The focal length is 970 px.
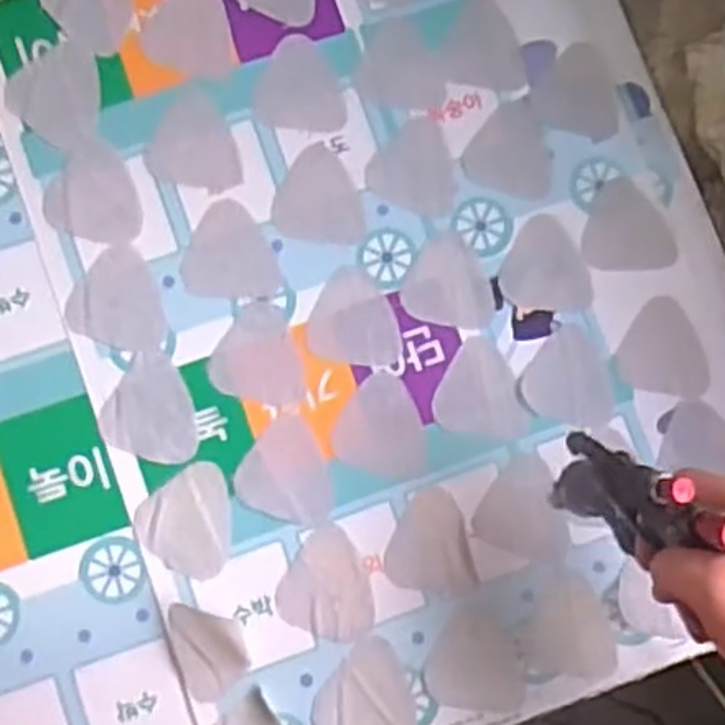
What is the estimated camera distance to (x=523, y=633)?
0.575 m

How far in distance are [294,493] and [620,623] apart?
0.211 metres

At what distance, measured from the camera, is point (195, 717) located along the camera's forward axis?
56.9 centimetres

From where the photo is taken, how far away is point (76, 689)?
0.574 meters

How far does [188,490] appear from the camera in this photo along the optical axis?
58.7 cm

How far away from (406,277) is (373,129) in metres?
0.098

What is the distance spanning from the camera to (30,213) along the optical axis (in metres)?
0.604

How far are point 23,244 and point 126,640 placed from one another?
0.250 meters

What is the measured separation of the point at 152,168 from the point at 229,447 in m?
0.181

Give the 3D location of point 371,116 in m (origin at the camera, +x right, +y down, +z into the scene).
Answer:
(0.006, -0.157, 0.617)

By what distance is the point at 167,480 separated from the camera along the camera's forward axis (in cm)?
59.3

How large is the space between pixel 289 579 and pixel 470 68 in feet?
1.119

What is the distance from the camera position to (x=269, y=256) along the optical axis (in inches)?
23.71

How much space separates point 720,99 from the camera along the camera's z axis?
623mm

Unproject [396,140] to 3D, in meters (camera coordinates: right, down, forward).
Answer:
(0.022, -0.141, 0.617)

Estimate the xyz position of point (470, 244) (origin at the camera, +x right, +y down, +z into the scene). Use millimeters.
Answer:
(68, -74, 608)

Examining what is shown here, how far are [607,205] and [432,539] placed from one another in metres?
0.238

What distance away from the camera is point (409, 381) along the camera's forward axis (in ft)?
1.960
